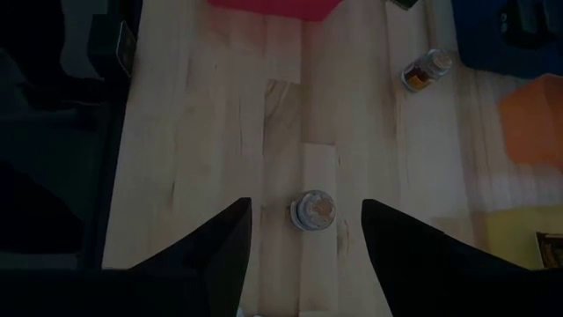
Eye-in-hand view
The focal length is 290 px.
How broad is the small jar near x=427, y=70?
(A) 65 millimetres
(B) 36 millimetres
B
